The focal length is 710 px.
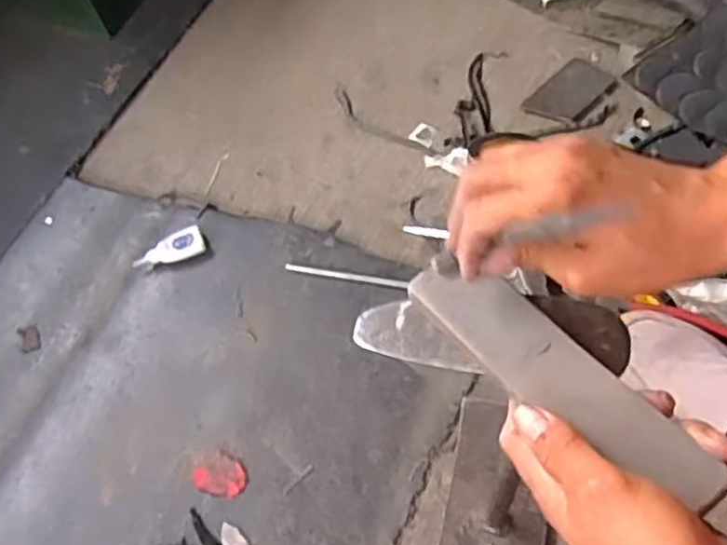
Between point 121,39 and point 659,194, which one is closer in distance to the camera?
point 659,194

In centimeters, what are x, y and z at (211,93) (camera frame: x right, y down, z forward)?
(-21.9, -25.7, 102.5)

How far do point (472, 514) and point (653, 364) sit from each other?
0.230 meters

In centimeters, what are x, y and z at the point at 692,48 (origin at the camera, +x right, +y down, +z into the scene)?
(41.1, -27.9, 89.0)

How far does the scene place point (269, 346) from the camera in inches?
31.70

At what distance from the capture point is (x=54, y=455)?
29.88 inches

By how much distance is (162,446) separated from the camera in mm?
750

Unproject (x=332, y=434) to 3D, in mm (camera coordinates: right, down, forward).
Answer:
(-32, 170, 747)

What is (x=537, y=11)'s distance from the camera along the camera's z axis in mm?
1045

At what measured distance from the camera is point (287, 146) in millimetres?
977

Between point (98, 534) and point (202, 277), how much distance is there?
306 mm

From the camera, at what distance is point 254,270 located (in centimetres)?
86.0

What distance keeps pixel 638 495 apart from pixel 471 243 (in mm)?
145

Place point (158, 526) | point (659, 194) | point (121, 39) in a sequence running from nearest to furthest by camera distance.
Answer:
point (659, 194) → point (158, 526) → point (121, 39)

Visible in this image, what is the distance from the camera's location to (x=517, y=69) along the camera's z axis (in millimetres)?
1003

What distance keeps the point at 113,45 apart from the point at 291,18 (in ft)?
0.880

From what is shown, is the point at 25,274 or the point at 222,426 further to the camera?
the point at 25,274

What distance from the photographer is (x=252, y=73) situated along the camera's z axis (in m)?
1.039

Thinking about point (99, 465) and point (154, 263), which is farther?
point (154, 263)

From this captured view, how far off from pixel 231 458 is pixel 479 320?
1.397 ft

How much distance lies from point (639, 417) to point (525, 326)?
0.076m

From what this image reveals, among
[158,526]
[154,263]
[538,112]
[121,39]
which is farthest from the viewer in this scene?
[121,39]

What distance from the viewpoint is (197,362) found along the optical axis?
80.0 cm
